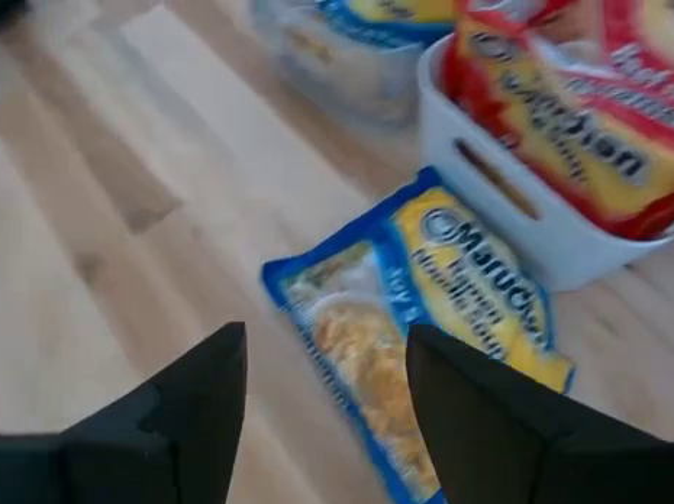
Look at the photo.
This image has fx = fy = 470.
Counting pixel columns from the left edge, does the Maruchan packet located at (x=635, y=154) sit in a higher-numbered column than the blue-trimmed crinkly plastic noodle packet located at (x=413, y=267)?
(A) no (B) yes
B
In the camera image, which way should you not move to go from the Maruchan packet located at (x=635, y=154) toward the blue-trimmed crinkly plastic noodle packet located at (x=413, y=267), left or right?
(A) right (B) left
A
If the white bin located at (x=567, y=252) swapped spots with whatever lies at the centre of the frame, would the centre item head right or left?
(A) right (B) left
A
